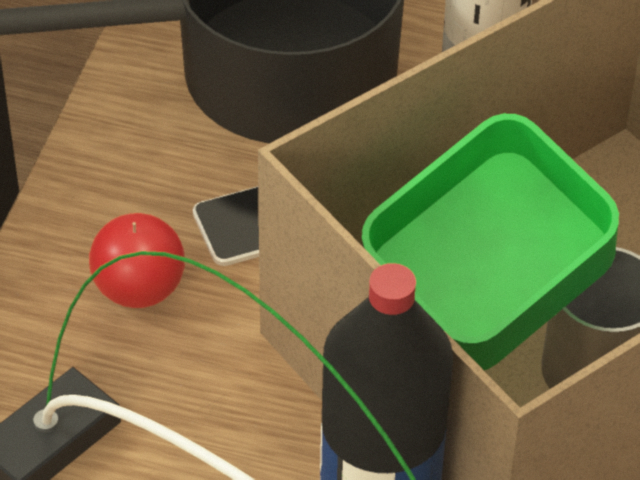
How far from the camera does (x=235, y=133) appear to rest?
6.232 feet

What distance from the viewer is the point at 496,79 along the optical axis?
1720 millimetres

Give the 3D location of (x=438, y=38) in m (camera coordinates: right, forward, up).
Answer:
(0.109, 1.982, 0.186)

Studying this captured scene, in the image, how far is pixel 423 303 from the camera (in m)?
1.59

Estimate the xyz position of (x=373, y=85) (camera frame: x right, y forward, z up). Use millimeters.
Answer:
(47, 1879, 135)

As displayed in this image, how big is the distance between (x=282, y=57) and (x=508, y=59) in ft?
0.67

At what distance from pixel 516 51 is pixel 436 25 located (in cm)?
28.9

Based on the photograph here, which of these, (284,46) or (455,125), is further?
(284,46)

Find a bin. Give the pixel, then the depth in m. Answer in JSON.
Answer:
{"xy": [497, 235], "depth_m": 1.670}

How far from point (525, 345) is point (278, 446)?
0.731ft

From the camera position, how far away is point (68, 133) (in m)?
1.90

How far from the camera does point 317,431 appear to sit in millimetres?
1694

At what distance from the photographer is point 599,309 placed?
5.704 feet

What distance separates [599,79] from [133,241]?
0.42 m

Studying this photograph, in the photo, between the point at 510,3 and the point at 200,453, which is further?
the point at 510,3

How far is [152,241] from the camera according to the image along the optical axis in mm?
1727

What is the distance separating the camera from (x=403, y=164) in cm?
171.6

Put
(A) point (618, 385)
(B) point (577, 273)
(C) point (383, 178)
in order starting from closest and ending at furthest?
1. (A) point (618, 385)
2. (B) point (577, 273)
3. (C) point (383, 178)
